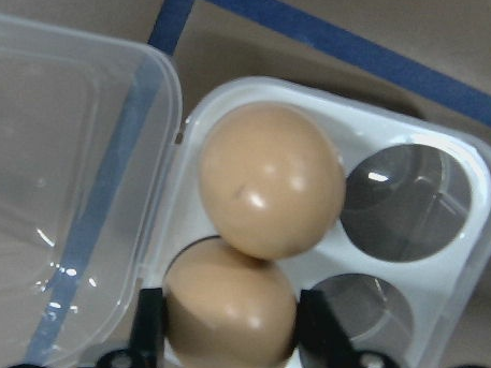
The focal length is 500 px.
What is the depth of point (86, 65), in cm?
18.1
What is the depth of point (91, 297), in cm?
20.3
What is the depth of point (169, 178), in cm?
16.1
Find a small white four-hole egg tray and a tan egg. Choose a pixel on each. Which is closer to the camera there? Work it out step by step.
Small white four-hole egg tray: pixel (470, 256), depth ≈ 15.9 cm
Tan egg: pixel (230, 313), depth ≈ 13.6 cm
Comparison: 13.6 < 15.9
Answer: tan egg
